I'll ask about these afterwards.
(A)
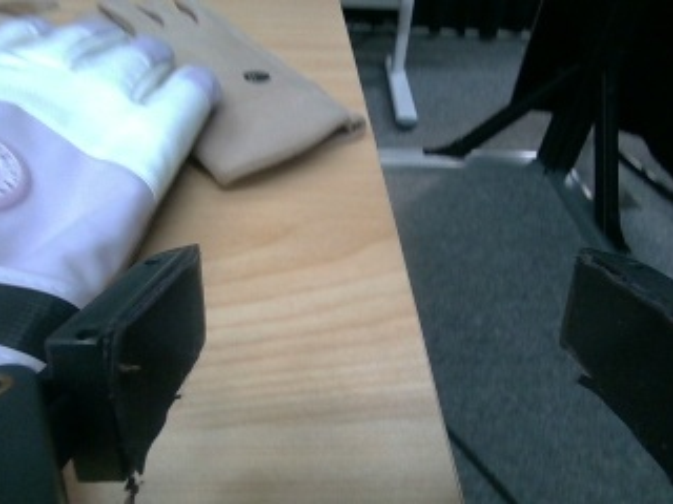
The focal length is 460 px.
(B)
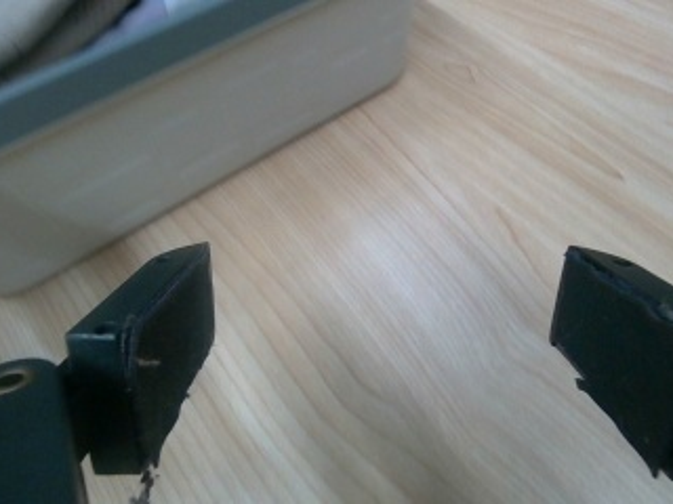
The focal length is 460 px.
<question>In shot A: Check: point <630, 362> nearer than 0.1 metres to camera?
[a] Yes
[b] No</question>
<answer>a</answer>
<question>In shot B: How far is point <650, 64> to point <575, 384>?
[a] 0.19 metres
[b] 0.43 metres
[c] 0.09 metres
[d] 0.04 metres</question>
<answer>a</answer>
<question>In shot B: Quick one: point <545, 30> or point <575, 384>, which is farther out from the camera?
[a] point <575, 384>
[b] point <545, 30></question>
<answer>b</answer>
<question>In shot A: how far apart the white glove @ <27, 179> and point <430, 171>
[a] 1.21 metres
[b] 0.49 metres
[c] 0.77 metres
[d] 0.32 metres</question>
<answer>a</answer>
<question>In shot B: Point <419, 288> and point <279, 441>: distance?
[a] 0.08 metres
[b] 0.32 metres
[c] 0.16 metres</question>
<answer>a</answer>
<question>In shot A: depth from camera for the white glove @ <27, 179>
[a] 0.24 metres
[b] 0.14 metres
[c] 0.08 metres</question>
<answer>b</answer>
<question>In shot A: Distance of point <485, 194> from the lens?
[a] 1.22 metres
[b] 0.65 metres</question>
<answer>a</answer>
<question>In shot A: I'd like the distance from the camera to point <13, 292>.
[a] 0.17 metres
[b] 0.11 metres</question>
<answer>b</answer>
